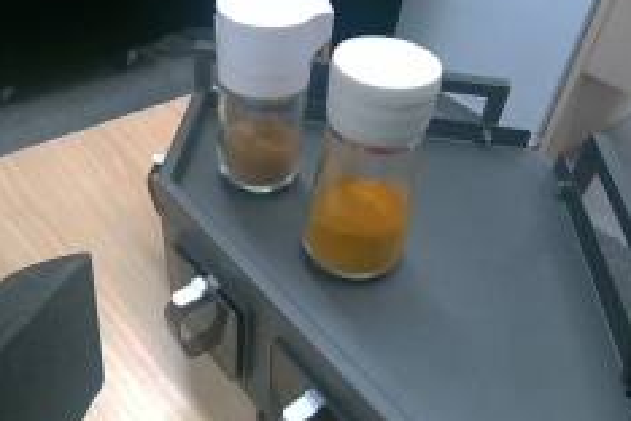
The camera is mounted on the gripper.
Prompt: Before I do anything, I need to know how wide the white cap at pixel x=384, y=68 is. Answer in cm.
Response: 5.7 cm

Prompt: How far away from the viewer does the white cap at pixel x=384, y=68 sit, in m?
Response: 0.322 m

